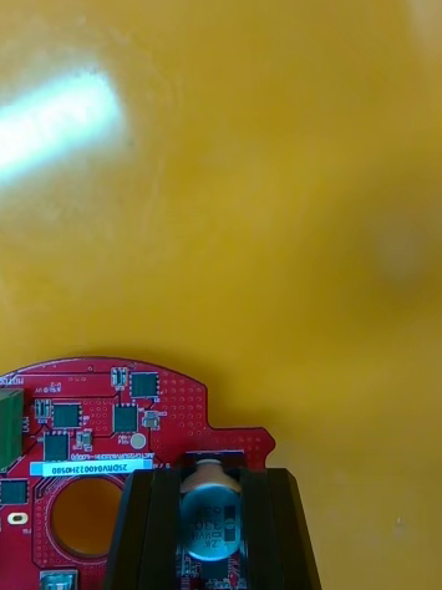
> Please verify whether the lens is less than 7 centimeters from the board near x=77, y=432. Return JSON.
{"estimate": false}
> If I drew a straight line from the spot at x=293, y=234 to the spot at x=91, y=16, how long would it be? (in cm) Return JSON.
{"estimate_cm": 8}
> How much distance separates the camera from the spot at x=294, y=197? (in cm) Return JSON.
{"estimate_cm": 13}
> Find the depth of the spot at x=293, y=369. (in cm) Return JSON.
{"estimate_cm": 14}
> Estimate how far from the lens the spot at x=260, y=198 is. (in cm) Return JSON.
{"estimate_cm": 13}
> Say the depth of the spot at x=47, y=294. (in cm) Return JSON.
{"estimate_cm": 13}
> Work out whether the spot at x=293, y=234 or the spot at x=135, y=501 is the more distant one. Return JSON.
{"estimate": "spot at x=293, y=234"}
